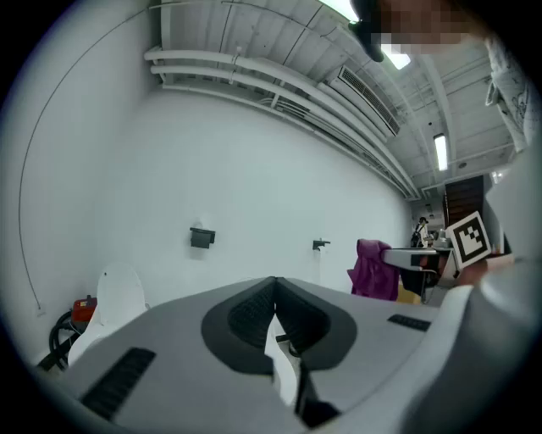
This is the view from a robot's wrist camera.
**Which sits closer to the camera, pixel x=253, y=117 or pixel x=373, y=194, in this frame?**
Pixel x=253, y=117

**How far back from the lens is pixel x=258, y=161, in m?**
1.16 m

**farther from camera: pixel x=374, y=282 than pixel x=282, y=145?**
No

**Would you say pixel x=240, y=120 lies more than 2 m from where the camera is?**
No

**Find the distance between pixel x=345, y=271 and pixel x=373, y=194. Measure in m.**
1.55 m

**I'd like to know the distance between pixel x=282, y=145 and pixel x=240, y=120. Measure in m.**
0.52 m

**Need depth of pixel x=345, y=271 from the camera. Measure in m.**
1.47 m

